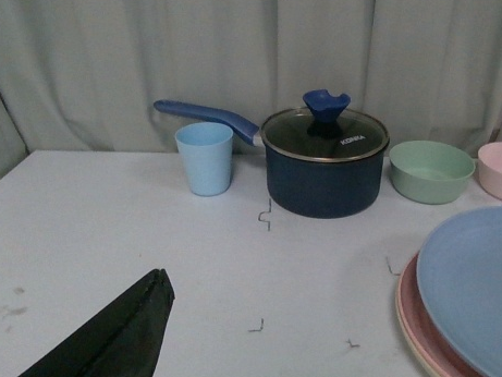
Query: The blue plate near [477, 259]: still ahead of the fingertips after they advance 50 centimetres in the direction they face?
Result: No.
Query: State the lateral offset of the blue plate with respect to the gripper tips. Reply in plain English.
Result: 18.3 centimetres right, roughly.
